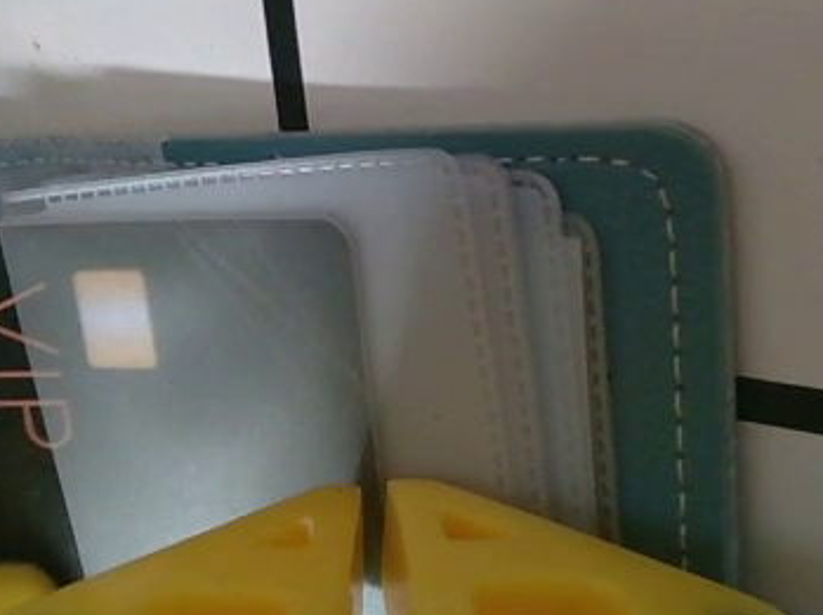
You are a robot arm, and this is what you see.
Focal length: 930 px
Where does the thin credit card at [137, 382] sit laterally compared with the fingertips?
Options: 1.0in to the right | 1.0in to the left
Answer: 1.0in to the left
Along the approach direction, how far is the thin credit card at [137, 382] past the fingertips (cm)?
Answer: 1.2cm
